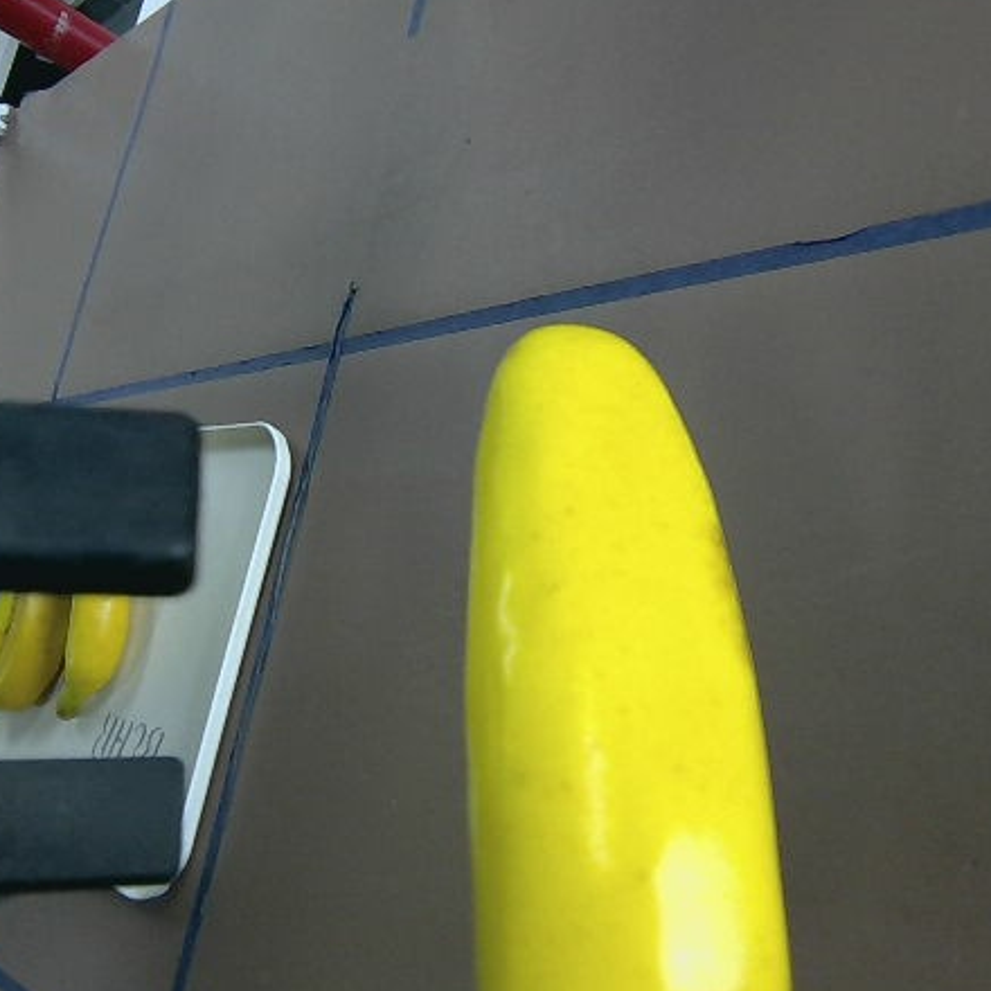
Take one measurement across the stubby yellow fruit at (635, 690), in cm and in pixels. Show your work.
Physical span ~ 3.3 cm
Opposite edges: (470, 698), (756, 685)
Span in the image = sqrt((756 - 470)**2 + (698 - 685)**2) = 286 px
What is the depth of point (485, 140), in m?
0.56
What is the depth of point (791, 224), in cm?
39.8
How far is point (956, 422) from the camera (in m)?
0.33
